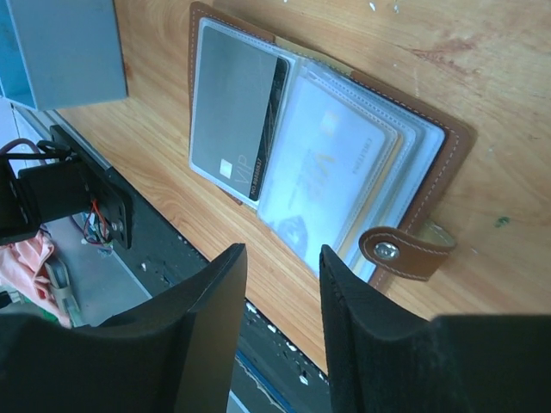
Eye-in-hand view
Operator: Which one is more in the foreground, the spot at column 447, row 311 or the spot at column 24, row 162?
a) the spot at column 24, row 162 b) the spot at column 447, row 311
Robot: b
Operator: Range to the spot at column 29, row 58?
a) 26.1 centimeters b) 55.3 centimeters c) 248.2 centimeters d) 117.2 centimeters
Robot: a
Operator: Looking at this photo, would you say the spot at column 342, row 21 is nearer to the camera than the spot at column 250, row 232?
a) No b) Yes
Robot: b
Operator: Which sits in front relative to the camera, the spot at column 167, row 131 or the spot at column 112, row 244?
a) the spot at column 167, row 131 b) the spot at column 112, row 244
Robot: a
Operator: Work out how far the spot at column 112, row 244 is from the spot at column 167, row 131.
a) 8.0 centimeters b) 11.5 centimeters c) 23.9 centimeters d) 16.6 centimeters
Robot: c
